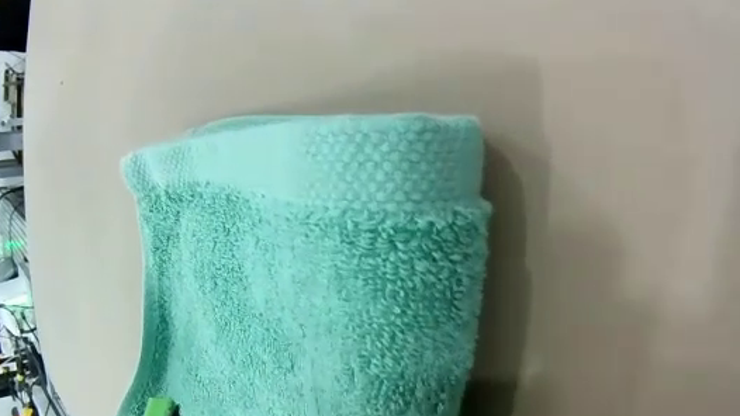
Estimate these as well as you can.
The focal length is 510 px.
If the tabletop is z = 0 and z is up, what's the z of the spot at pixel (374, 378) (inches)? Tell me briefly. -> It's 1.5 in up.
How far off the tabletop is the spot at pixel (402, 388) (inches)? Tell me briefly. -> It's 1.4 in up.
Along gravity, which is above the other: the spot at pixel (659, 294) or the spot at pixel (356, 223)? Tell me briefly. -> The spot at pixel (356, 223) is higher.
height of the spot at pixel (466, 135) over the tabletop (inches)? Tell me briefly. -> Its height is 0.8 in.
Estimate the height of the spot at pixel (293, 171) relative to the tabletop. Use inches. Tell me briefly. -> It's 1.4 in up.
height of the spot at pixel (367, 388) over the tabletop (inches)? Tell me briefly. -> It's 1.5 in up.
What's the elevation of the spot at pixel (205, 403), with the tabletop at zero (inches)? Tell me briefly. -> Its height is 1.2 in.
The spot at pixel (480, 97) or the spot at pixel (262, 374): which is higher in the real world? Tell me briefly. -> The spot at pixel (262, 374) is higher.
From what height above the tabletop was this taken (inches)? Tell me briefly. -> It's 4.4 in up.
